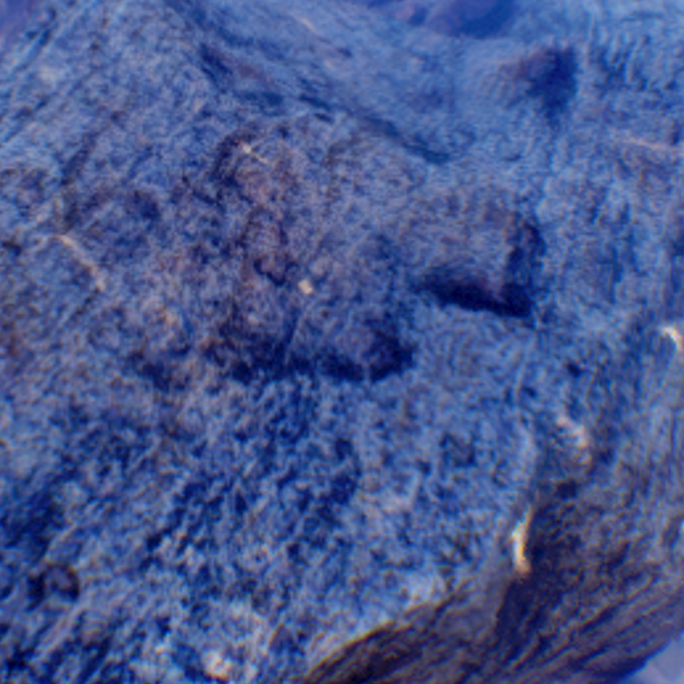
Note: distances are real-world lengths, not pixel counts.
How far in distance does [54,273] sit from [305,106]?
68.7 inches

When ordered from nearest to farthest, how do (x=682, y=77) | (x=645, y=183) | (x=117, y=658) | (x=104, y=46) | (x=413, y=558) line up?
(x=117, y=658)
(x=413, y=558)
(x=104, y=46)
(x=645, y=183)
(x=682, y=77)

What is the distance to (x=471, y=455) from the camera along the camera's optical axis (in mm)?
3496

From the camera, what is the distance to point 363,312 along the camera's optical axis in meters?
3.93

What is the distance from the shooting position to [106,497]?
318cm

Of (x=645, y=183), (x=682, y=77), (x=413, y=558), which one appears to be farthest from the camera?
(x=682, y=77)

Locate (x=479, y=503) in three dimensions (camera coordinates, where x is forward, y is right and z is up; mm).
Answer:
(3383, 478, -547)

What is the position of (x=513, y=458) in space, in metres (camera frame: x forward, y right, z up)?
(3.51, 0.63, -0.40)

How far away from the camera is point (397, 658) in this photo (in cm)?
332

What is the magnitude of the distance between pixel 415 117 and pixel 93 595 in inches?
132

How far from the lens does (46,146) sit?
3864 millimetres

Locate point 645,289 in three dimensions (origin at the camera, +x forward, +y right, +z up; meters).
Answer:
(4.26, 1.42, 0.30)

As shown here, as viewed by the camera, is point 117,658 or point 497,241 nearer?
point 117,658

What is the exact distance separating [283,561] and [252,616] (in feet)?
0.72

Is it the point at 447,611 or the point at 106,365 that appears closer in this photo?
the point at 447,611

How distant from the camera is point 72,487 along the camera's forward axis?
319 cm

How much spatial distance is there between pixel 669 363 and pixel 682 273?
513mm

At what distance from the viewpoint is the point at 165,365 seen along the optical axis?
3550mm

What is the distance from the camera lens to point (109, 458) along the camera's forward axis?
10.8 ft

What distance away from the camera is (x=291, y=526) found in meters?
3.21

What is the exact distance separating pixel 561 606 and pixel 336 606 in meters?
1.35

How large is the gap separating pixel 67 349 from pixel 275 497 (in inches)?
41.2

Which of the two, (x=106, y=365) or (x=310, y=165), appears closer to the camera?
(x=106, y=365)
